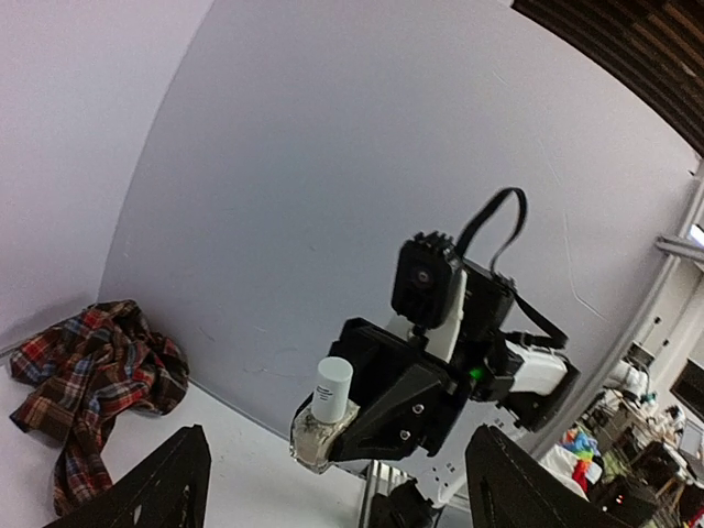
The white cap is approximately 14 millimetres in width.
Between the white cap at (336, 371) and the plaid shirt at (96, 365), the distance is 553 millimetres.
